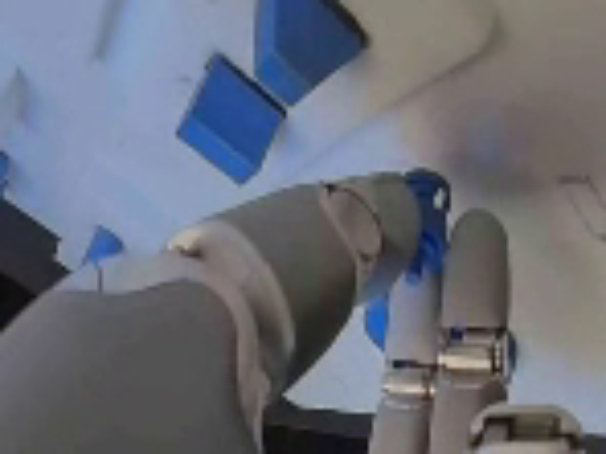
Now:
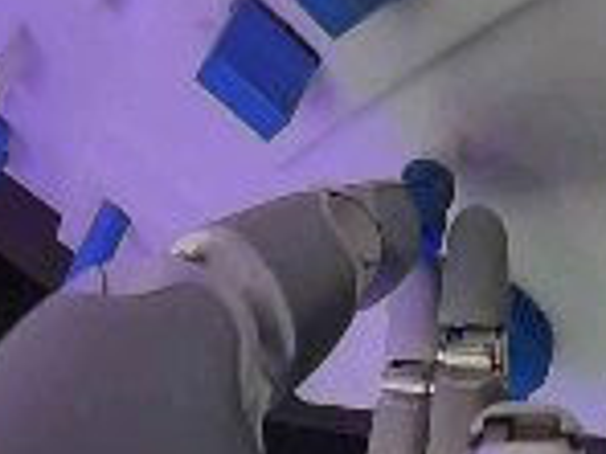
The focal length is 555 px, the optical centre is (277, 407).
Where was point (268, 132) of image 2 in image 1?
[241, 179]
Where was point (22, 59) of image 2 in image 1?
[19, 100]
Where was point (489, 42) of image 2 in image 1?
[433, 94]
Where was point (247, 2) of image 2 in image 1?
[219, 64]
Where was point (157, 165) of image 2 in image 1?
[148, 196]
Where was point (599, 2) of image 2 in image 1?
[525, 57]
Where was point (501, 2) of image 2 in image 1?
[436, 65]
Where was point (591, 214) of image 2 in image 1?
[537, 238]
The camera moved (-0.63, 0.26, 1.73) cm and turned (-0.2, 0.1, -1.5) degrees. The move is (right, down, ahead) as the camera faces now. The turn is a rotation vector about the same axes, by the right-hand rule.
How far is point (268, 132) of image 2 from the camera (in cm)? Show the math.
In image 1: (241, 179)
Lens distortion: too large to triangulate
Depth: about 12.1 cm
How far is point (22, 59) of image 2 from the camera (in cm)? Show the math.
In image 1: (19, 100)
Lens distortion: too large to triangulate
Depth: about 18.8 cm
